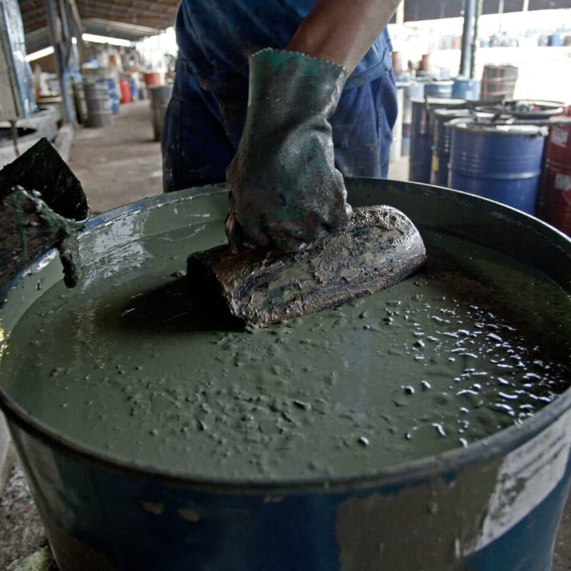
[INFO] farther of the blue barrel located at <497, 162> and the point at <155, 394>: The blue barrel located at <497, 162>.
[INFO] distance from camera to the point at <261, 134>: 157 cm.
[INFO] the point at <249, 343> z distance from camera: 151 cm.
